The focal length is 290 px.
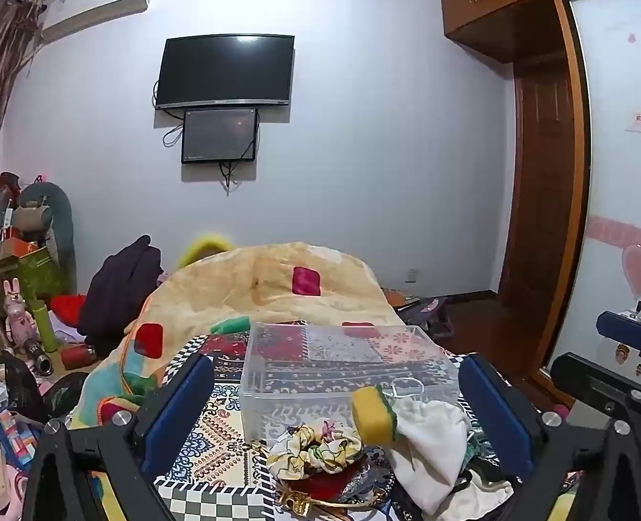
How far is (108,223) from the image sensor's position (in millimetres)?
1363

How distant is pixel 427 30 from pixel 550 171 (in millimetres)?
1321

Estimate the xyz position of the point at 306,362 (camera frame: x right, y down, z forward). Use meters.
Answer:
(-0.022, 0.156, 0.432)

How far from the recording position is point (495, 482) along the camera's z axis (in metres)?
0.189

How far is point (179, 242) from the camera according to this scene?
1.515 meters

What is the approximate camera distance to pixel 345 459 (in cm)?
19.6

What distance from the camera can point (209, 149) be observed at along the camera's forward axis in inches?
53.33

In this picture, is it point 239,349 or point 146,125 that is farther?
point 146,125

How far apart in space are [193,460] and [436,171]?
6.466 ft

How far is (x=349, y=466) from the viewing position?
0.672ft

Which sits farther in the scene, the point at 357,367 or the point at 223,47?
the point at 223,47

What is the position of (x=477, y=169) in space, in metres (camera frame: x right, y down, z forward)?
(1.141, -0.684, 1.865)

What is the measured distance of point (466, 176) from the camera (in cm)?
186.0

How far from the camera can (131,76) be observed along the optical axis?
116.5cm

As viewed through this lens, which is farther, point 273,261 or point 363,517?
point 273,261

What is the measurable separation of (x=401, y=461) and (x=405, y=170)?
5.755 ft

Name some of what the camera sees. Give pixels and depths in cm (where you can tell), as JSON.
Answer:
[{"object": "gold clip", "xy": [298, 501], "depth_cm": 18.2}, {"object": "floral scrunchie", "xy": [317, 449], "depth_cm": 20.7}, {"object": "white cloth", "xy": [432, 451], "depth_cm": 19.4}, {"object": "yellow blanket", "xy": [265, 289], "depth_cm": 80.1}, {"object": "clear plastic box", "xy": [336, 370]}, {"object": "yellow-green sponge", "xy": [375, 415], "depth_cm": 21.4}]

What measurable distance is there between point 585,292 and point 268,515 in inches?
54.12
